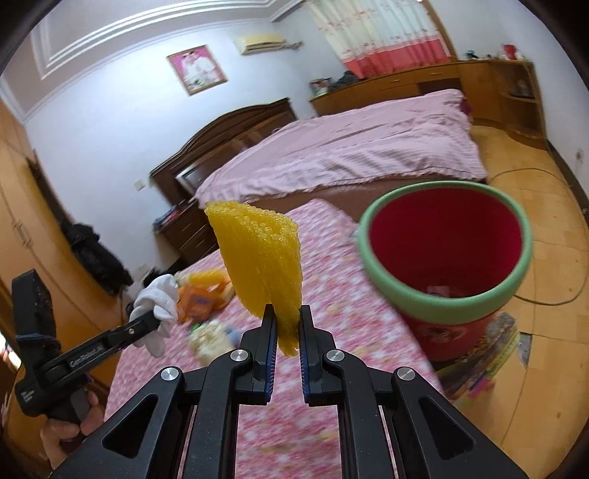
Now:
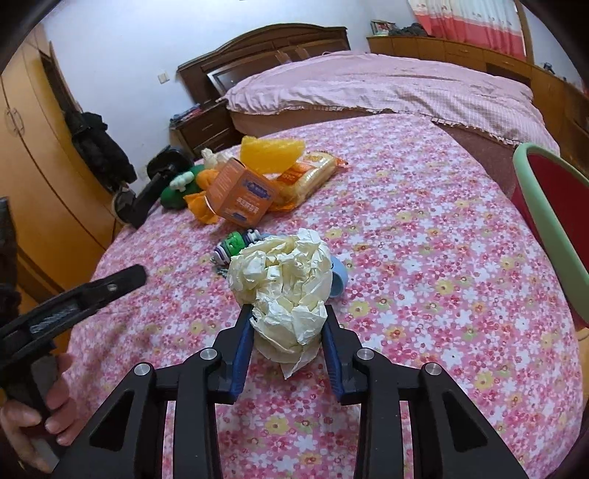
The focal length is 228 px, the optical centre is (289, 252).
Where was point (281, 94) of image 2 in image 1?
[240, 189]
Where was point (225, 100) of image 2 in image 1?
[196, 200]
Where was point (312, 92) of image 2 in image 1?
[262, 183]
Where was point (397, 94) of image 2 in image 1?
[326, 167]
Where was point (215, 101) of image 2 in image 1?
[188, 202]
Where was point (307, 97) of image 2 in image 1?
[259, 188]
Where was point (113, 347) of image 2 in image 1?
hidden
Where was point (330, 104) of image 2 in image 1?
[276, 192]
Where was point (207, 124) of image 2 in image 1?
[186, 225]
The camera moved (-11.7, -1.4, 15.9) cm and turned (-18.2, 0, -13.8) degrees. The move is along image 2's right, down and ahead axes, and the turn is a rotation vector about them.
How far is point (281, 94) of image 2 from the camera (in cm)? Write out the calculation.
In image 1: (240, 189)
Lens distortion: too large to triangulate
Depth ≈ 102.7 cm
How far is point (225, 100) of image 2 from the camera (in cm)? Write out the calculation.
In image 1: (196, 200)
Lens distortion: too large to triangulate
Depth ≈ 140.5 cm
